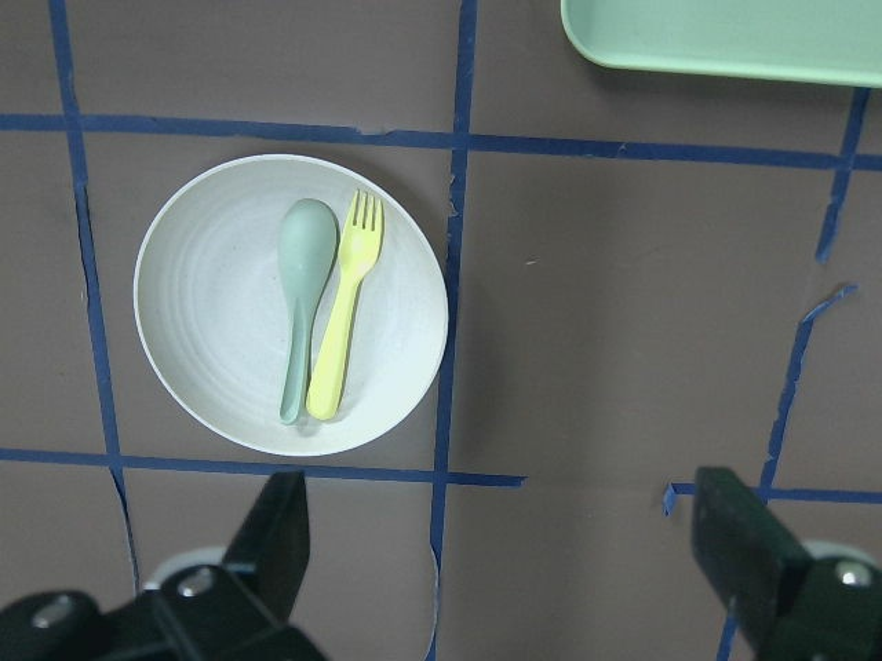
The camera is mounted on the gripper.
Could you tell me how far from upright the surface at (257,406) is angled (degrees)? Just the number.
65
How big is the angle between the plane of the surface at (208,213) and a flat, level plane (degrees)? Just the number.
35
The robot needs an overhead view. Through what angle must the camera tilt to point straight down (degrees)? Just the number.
19
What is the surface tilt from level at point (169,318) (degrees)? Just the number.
37
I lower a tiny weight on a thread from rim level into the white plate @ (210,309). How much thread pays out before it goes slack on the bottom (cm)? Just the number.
2.6
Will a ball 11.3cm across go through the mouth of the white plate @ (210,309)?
yep
